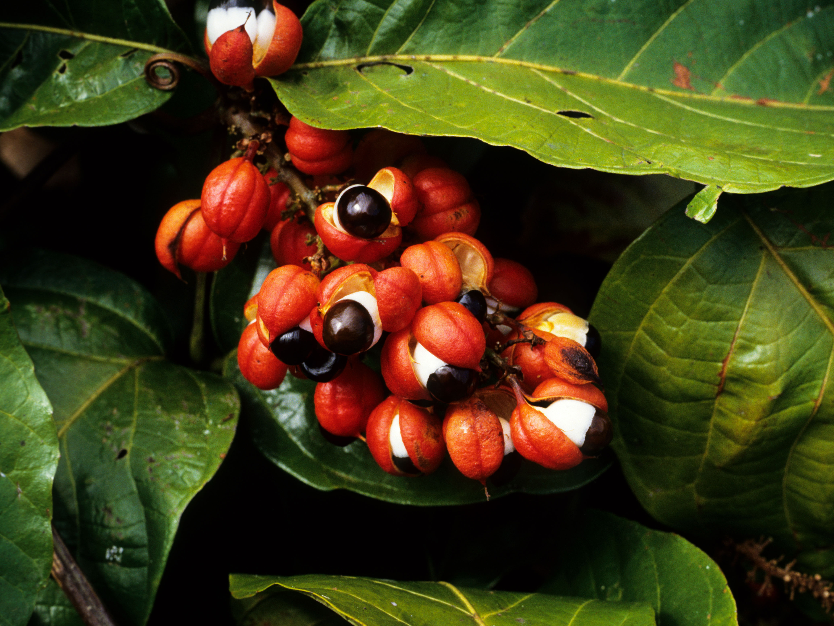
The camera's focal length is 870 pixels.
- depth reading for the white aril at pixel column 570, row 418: 18.2 cm
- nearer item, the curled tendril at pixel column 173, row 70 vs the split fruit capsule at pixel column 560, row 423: the split fruit capsule
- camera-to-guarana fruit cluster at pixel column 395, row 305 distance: 17.7 cm
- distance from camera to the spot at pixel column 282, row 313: 18.1 cm
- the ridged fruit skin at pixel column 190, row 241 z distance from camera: 20.8 cm
